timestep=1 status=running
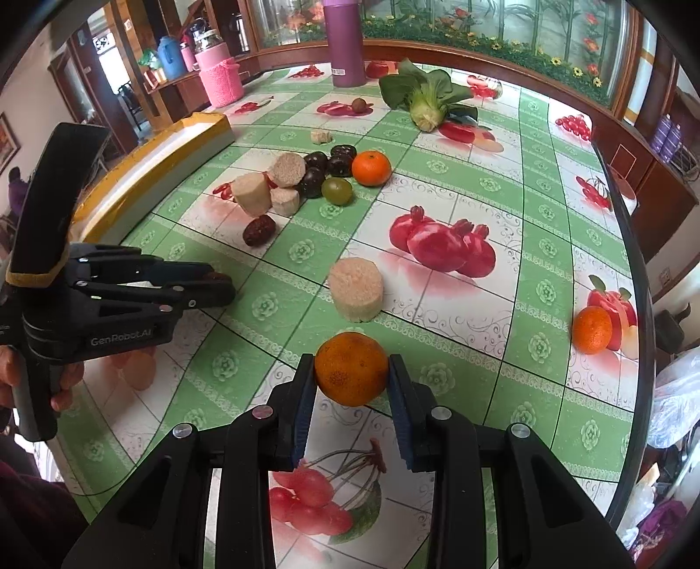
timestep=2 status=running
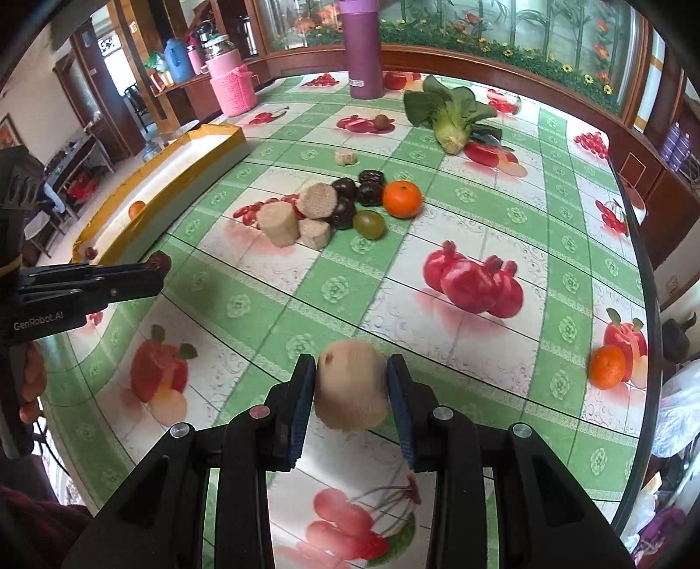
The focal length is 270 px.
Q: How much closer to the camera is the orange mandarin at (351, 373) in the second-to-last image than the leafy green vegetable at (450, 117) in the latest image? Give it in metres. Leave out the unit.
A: 0.164
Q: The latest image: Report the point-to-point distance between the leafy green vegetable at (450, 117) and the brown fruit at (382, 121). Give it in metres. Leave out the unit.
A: 0.095
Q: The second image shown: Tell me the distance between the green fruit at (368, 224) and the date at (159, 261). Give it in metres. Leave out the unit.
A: 0.163
